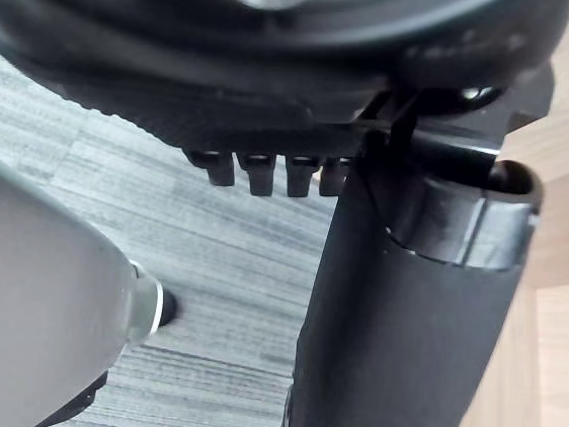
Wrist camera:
Now find how far the spot at column 524, row 88 is from the spot at column 86, row 119. (Unit: centimetres) Round it. Answer: About 64 cm, straight-line.
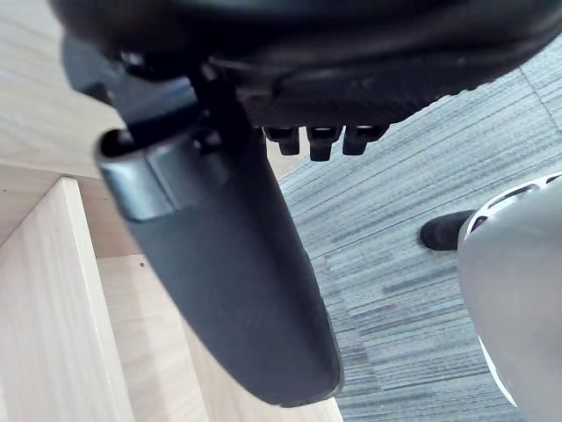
Now find how far the spot at column 543, row 112 is from the spot at column 61, row 81. (Unit: centimetres) Round it. Answer: About 73 cm, straight-line.
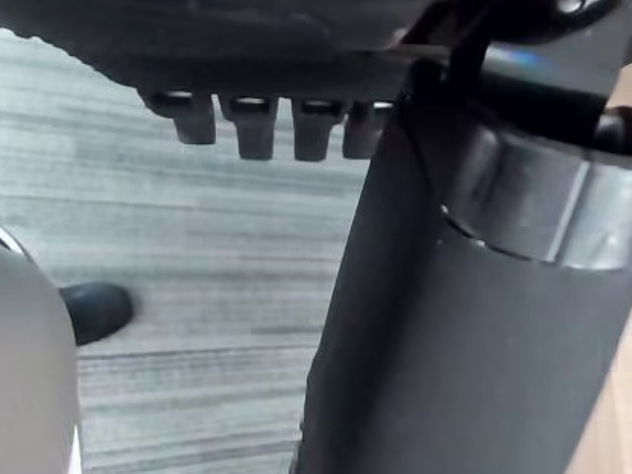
Now find how far the spot at column 242, row 379 is from the spot at column 157, row 157. (Unit: centimetres) Round it. Answer: About 32 cm, straight-line.
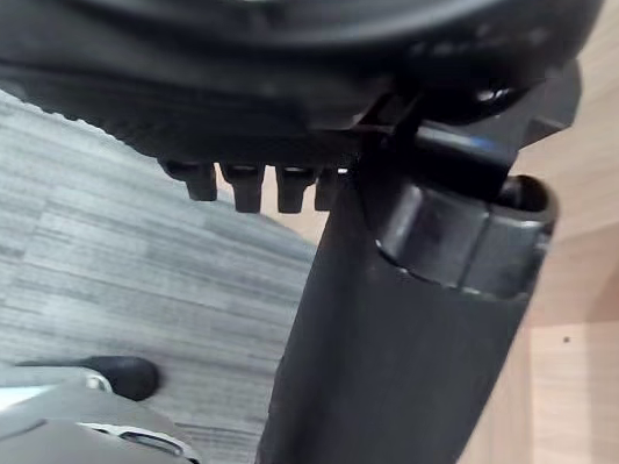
Now find how far the spot at column 203, row 420 is from the spot at column 211, row 361. (Unit: centimetres) Round it. Answer: About 9 cm, straight-line.
